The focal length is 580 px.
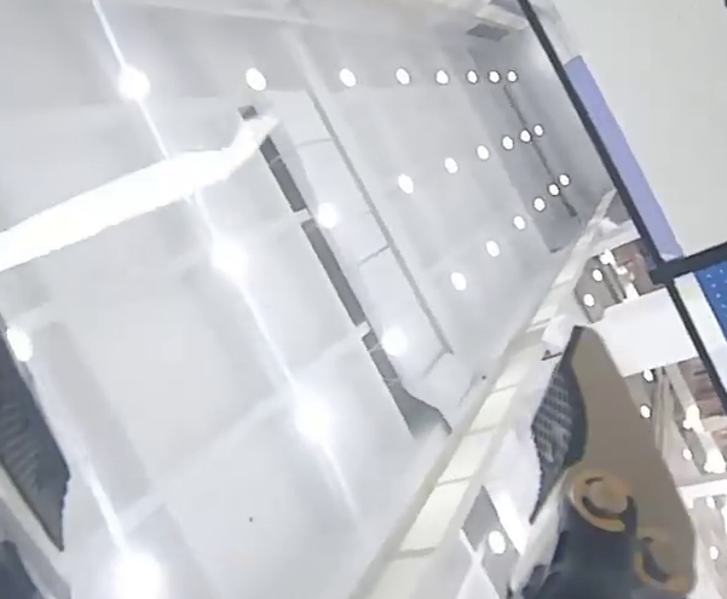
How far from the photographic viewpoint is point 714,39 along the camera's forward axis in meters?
1.854

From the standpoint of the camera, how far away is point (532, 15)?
203.0cm

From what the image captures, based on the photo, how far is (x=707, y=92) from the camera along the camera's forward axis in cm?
191.3

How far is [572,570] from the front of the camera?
79 mm

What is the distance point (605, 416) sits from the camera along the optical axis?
0.104 metres

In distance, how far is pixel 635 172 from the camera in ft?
6.797

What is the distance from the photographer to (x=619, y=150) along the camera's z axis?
81.49 inches
